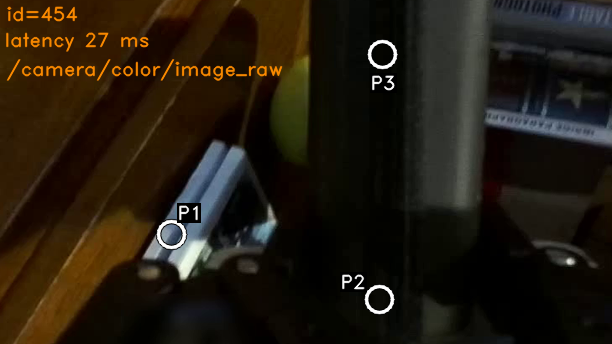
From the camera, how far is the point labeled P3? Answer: About 5.2 in
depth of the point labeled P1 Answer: About 8.8 in
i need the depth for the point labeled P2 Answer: About 5.6 in
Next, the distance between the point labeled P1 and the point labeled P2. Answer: About 4.1 in
